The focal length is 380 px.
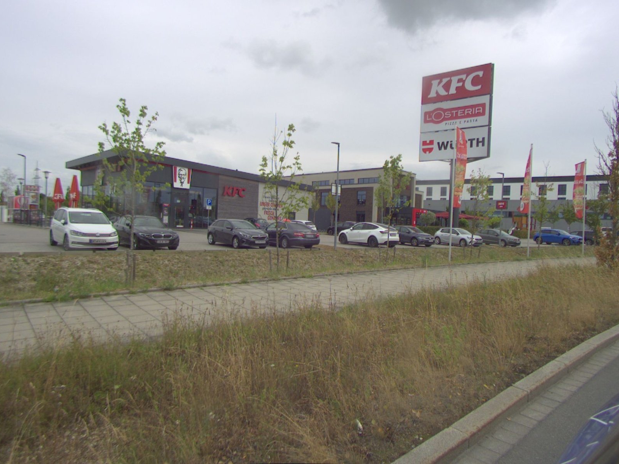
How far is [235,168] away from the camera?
4037 cm

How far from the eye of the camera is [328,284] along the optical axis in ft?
27.7

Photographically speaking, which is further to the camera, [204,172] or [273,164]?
[204,172]

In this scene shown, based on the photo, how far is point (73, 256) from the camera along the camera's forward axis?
13.1 metres

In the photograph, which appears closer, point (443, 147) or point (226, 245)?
point (226, 245)

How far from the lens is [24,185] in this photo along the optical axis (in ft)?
122

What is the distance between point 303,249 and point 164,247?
7.00 metres

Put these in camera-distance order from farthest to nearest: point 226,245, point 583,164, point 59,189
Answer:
point 59,189
point 583,164
point 226,245

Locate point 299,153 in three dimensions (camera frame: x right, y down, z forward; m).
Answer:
(-0.36, -2.64, 13.41)

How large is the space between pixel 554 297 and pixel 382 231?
55.6ft

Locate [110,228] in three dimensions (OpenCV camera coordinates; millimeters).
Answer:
(-7829, -131, 14798)

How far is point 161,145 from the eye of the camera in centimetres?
1080

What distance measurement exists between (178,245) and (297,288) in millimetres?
12758

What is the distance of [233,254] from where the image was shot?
1680 centimetres

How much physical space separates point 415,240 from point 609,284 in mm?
20008

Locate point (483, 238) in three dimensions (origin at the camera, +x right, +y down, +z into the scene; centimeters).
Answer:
(1351, 46, 3043)

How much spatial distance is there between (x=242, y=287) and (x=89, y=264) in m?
8.18

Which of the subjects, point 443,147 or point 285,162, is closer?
point 285,162

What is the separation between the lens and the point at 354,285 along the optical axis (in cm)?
852

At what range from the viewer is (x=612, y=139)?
10608 millimetres

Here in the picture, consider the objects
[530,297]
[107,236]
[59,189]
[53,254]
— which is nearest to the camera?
[530,297]

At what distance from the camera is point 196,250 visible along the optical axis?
16567 millimetres

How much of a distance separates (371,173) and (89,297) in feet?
186
